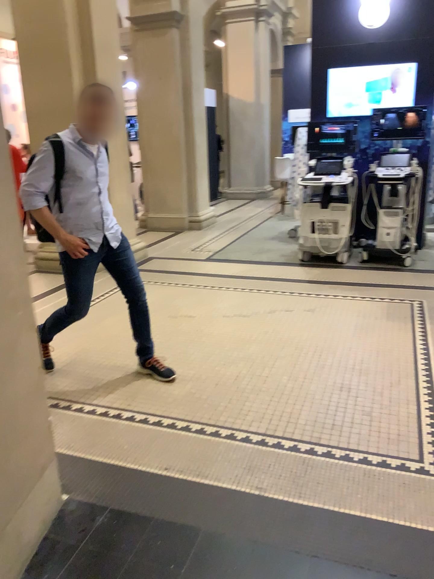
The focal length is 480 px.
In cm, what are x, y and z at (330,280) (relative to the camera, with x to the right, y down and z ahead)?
(113, -3, 480)

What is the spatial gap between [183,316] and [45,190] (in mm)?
1785

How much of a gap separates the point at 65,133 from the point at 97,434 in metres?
1.58

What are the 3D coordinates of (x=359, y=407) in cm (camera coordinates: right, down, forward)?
(76, 66, 258)

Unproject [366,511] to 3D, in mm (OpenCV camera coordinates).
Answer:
(581, 881, 1872)

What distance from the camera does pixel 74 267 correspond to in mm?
2715

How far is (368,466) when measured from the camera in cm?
213

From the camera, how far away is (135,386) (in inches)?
113

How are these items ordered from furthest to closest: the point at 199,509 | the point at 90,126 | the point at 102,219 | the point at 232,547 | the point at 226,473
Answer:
the point at 102,219
the point at 90,126
the point at 226,473
the point at 199,509
the point at 232,547

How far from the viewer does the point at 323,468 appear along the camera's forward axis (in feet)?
6.94

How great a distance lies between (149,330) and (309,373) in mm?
1349

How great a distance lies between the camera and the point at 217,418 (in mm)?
2535

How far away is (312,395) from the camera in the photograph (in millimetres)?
2709

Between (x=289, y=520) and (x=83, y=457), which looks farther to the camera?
(x=83, y=457)

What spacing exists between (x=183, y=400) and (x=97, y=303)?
2.03 m

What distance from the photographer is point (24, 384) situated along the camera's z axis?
1668mm

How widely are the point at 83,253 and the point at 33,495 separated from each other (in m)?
1.34

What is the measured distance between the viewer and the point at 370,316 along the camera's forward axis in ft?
12.8

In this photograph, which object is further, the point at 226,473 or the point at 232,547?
the point at 226,473

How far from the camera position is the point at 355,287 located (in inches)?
181

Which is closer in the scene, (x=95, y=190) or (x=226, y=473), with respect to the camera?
(x=226, y=473)

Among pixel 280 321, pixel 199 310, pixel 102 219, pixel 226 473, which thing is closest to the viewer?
pixel 226 473

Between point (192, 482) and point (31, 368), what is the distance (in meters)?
0.86
